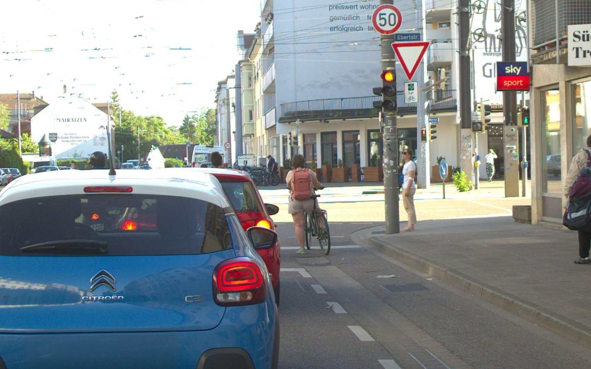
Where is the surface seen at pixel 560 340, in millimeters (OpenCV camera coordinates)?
(2246, 1313, 10260)

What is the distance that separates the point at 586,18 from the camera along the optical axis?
19144mm

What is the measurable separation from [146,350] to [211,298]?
40 cm

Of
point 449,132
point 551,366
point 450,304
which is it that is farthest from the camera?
point 449,132

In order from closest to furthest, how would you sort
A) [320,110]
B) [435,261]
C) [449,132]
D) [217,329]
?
1. [217,329]
2. [435,261]
3. [449,132]
4. [320,110]

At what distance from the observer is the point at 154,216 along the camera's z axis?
587 cm

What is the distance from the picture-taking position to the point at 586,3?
19.1 m

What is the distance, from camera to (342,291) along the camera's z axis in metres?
14.8

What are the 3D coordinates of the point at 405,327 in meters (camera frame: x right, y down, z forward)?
(1.05, 1.36, 11.54)

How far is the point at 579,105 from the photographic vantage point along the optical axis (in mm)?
21092

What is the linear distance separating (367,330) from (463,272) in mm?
4040

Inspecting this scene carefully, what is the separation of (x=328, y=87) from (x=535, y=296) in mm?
62132

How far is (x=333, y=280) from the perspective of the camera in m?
16.2

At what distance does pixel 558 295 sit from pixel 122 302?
24.9 ft

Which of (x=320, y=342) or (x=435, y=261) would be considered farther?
(x=435, y=261)

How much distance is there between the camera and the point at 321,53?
73839 millimetres

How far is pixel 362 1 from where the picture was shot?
7406 centimetres

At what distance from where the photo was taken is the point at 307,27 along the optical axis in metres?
73.8

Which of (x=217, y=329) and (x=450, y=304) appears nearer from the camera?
(x=217, y=329)

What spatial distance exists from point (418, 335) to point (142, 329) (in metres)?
5.77

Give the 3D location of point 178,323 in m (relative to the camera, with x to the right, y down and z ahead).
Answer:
(-0.55, 0.65, 5.62)

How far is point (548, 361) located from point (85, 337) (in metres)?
4.63
